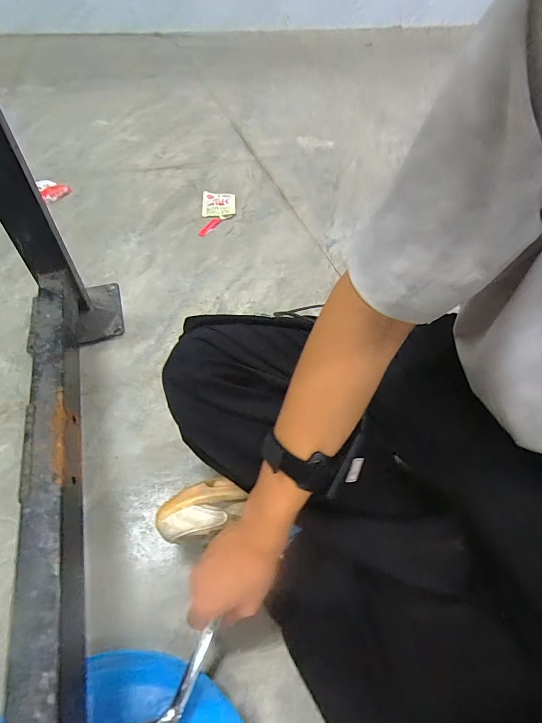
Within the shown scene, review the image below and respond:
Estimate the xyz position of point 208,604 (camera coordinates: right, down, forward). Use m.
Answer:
(-0.058, 0.224, 0.335)

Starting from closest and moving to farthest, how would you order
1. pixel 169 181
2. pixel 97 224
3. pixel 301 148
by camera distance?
pixel 97 224
pixel 169 181
pixel 301 148

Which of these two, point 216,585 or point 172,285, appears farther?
point 172,285

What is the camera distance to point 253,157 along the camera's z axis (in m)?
1.18

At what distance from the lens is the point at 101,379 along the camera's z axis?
61.7 centimetres

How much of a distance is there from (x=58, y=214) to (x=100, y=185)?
0.18m

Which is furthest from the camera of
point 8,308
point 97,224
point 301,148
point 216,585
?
point 301,148

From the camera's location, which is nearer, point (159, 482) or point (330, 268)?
point (159, 482)

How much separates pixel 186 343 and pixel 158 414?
23.2cm

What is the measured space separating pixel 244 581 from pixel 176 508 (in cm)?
10.9

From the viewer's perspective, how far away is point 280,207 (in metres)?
1.00

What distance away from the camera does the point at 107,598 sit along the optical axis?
41.1 cm

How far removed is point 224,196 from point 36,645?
99.7 centimetres

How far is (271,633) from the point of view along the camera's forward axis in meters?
0.41

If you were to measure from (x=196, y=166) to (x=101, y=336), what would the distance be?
0.76m

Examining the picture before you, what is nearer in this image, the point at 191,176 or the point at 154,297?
the point at 154,297

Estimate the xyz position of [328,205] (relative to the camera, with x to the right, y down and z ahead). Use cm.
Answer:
(16.0, -43.9, 100.5)

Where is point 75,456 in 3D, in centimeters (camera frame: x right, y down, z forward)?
(-23.0, 11.1, 42.8)

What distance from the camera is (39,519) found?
14.12 inches

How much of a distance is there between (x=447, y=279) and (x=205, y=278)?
64.9 centimetres

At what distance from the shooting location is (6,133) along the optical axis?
476 millimetres

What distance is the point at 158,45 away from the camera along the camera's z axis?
216.4 cm

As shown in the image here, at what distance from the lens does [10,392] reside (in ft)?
1.96
